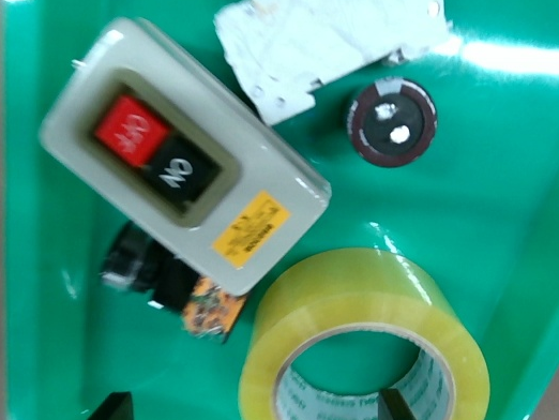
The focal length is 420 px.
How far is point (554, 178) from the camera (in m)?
0.19
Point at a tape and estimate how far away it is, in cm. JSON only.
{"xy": [367, 355], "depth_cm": 22.8}
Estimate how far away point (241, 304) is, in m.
0.19
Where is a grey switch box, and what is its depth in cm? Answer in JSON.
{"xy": [184, 183], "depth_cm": 14.6}
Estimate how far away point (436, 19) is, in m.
0.14
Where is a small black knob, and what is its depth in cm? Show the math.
Position in the image: (392, 120)
Endpoints: (391, 79), (391, 167)
Apparent size = 167 − 79 = 88 px
Physical size ≈ 2.9 cm
Depth = focal length × physical size / apparent size = 420 × 2.9 / 88 = 13.8 cm
